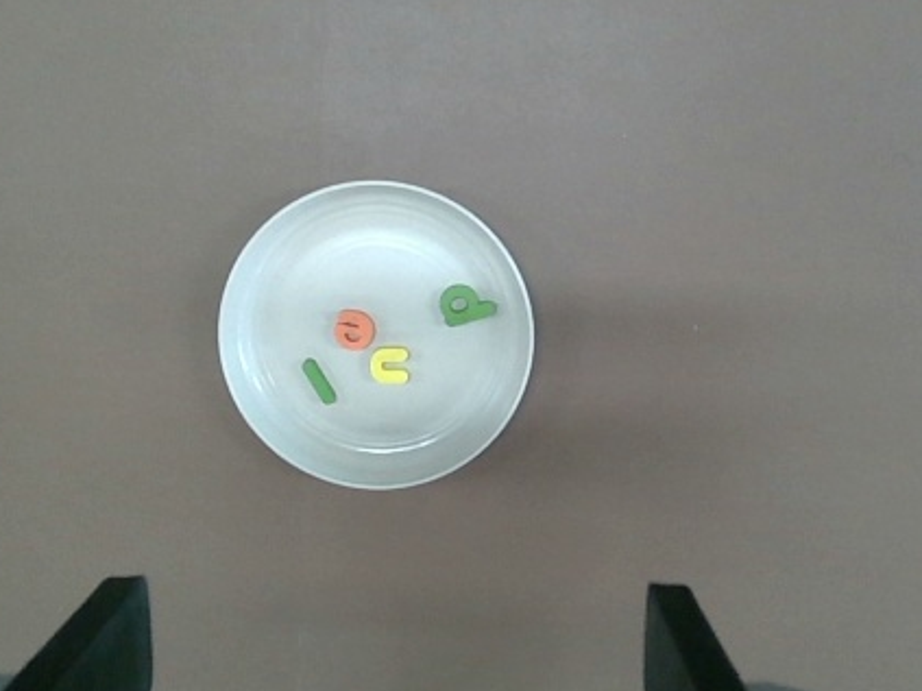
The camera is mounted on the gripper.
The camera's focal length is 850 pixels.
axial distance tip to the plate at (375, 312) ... 0.387 meters
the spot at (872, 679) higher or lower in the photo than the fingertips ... Lower
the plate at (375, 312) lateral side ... Left
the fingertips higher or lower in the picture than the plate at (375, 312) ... Lower
